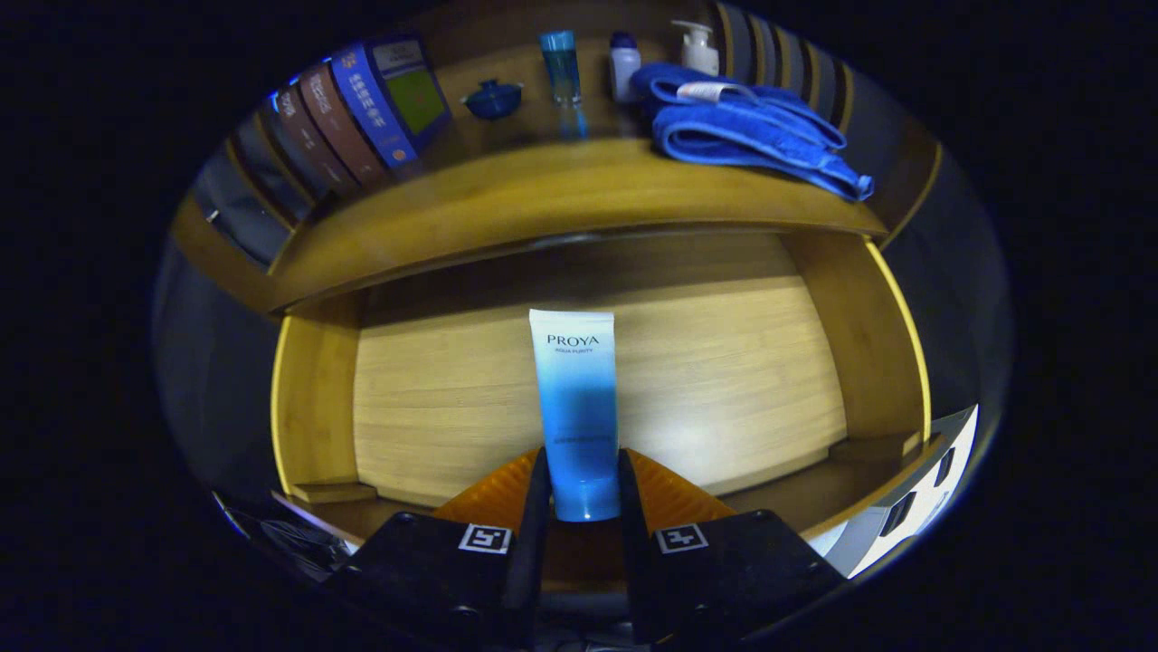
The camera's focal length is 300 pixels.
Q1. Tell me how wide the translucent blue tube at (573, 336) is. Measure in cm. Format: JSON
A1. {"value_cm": 3.2}

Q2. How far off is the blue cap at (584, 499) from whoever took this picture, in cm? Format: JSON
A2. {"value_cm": 10.9}

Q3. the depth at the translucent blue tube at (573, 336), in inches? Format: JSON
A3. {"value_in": 4.9}

